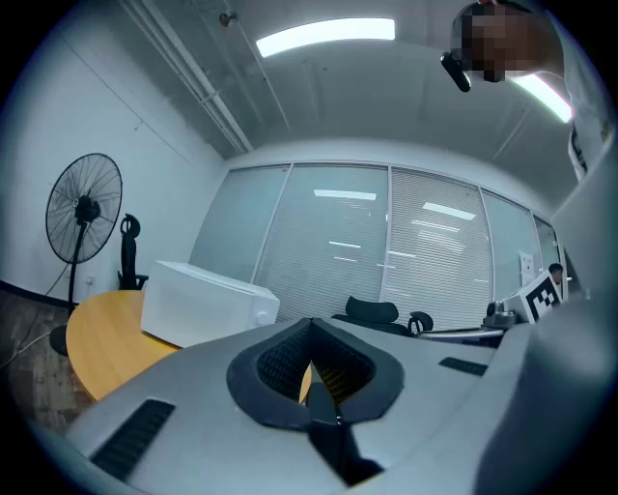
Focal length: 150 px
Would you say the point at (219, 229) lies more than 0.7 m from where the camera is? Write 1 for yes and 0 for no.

1

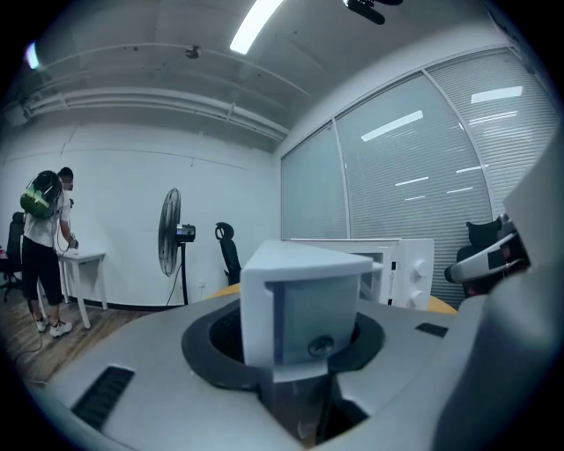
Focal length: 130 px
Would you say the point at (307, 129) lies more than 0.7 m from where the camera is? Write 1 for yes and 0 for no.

1

